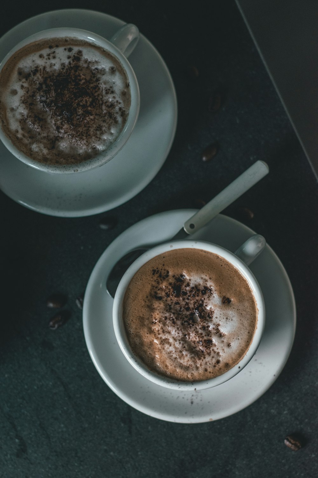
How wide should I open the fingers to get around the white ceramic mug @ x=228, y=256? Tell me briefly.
About 97 mm, judging by the image.
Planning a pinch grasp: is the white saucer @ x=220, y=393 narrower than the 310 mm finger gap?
Yes.
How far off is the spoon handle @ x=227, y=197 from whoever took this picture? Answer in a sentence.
I'd say 355 mm.
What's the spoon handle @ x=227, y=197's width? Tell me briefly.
Just about 10 mm.
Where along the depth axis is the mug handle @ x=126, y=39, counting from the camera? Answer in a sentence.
I'd estimate 330 mm.
